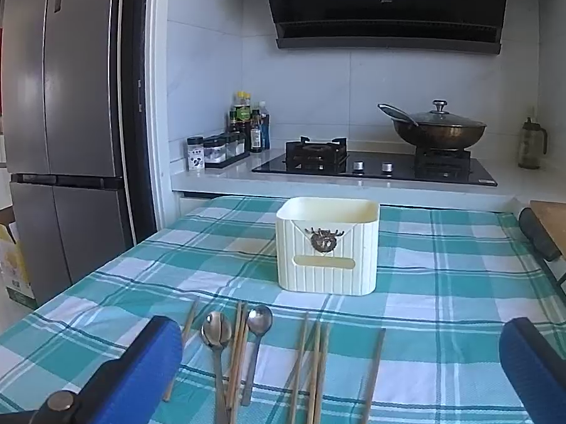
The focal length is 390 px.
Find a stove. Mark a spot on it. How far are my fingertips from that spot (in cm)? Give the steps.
Where the fingertips would meet: at (342, 310), depth ≈ 12.9 cm
Stove: at (305, 156), depth ≈ 130.2 cm
Forward = object depth - fingertip depth = 130.2 - 12.9 = 117.3 cm
Right of the fingertips ≈ -11.4 cm
Down from the fingertips ≈ -19.7 cm
Straight-line distance = √(forward² + right² + down²) = √(117.3² + (-11.4)² + (-19.7)²) = 119.5 cm
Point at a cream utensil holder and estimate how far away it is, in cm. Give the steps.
Pixel: (326, 238)
Opposite edges: (276, 243), (377, 248)
Apparent size = √((377 - 276)² + (248 - 243)²) = 101 px
True size ≈ 15.6 cm
Distance = focal length · true size / apparent size = 390 · 15.6 / 101 = 60.2 cm
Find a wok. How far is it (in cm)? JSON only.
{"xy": [438, 128], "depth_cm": 112.6}
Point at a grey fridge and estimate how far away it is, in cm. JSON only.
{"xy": [61, 0], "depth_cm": 99.9}
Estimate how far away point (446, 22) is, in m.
1.26
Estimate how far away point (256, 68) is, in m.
1.58
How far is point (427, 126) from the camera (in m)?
1.13
